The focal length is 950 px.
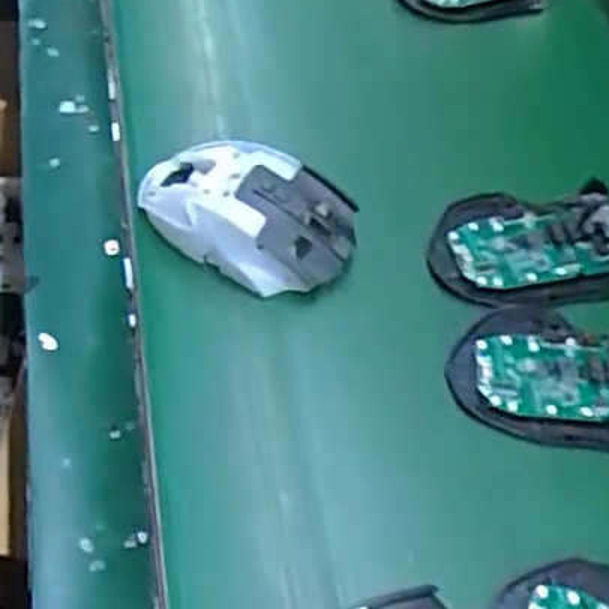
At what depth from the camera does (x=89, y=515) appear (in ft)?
1.332

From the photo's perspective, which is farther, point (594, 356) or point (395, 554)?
point (594, 356)

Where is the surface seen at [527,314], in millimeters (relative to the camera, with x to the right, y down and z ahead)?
(113, 5, 483)

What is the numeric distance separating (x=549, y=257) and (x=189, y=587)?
248mm

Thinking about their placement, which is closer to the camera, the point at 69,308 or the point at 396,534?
the point at 396,534

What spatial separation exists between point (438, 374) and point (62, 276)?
0.193 meters

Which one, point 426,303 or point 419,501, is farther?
point 426,303

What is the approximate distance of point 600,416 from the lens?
454mm

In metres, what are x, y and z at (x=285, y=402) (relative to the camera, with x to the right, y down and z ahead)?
(-0.009, 0.047, 0.456)

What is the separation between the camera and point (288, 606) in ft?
1.296

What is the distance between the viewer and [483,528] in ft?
1.376

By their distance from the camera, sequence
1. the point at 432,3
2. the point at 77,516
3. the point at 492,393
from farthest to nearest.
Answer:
the point at 432,3
the point at 492,393
the point at 77,516

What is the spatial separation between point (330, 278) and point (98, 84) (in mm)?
180

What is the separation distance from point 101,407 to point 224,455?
6.1 centimetres

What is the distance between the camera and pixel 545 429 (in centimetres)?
44.9

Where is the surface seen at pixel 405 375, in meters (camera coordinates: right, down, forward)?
(0.049, 0.035, 0.462)

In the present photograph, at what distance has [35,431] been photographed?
0.428 metres

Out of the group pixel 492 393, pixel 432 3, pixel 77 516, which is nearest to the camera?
pixel 77 516

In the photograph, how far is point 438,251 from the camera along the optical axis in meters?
0.483

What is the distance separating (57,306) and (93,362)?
0.034 meters

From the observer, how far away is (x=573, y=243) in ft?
1.648

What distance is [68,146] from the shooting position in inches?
20.14

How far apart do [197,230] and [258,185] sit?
0.124ft
